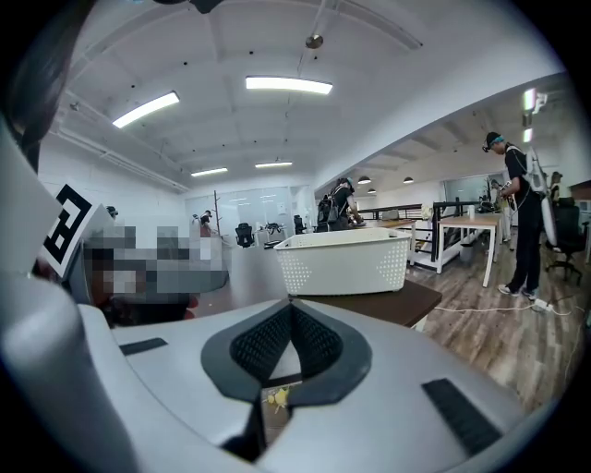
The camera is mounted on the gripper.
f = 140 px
Q1. what depth is pixel (303, 150) at
(Unit: metres) Roughly is fine. Just the number.
A1. 4.9

Q2. What is the true 3D distance from pixel (260, 161) to pixel (359, 224), in metres? Roughly is fine. Just the number.
A2. 4.8

Q3. Nearer to camera: pixel (237, 203), or pixel (265, 293)?
A3. pixel (265, 293)

